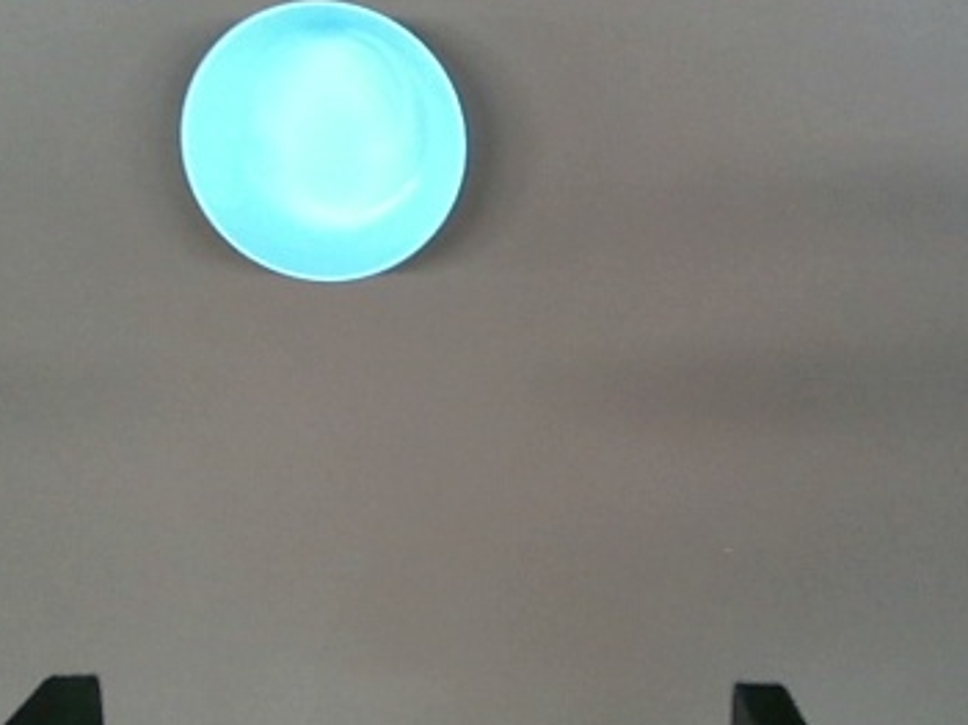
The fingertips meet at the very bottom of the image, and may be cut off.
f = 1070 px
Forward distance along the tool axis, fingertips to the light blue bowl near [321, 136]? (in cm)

Close to 34.4 centimeters.

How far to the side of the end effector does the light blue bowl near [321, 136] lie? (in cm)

Roughly 6.7 centimeters to the left for the light blue bowl near [321, 136].

